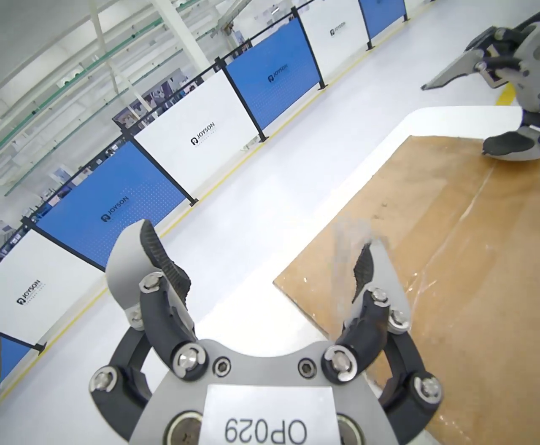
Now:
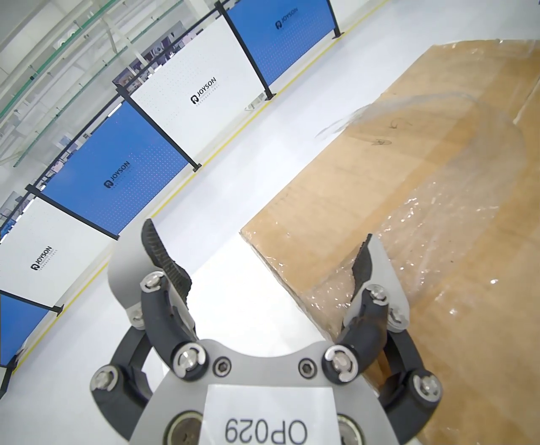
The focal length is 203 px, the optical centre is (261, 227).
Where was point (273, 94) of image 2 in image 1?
[266, 137]
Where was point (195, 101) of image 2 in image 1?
[195, 142]
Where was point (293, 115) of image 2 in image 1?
[285, 156]
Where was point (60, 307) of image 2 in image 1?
[43, 345]
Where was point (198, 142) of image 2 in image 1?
[195, 179]
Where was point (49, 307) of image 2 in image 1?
[31, 345]
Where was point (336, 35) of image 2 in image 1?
[321, 87]
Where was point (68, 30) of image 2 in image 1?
[73, 71]
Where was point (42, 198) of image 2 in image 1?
[36, 230]
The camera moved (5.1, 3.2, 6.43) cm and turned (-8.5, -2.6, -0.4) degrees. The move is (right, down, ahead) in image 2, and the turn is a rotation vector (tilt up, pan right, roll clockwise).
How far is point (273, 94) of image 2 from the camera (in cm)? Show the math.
Same point in image 1: (266, 137)
Lens distortion: small
Corrected for the turn = (266, 137) rotated by (8.5, 2.6, 0.4) degrees = (277, 98)
Disparity in x = 277 − 273 = 4 px, too small to triangulate
Depth ≈ 285.7 cm
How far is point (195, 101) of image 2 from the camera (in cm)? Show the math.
Same point in image 1: (195, 142)
Lens distortion: small
Corrected for the turn = (195, 142) rotated by (8.5, 2.6, 0.4) degrees = (201, 105)
Disparity in x = 201 − 195 = 6 px, too small to triangulate
Depth ≈ 238.8 cm
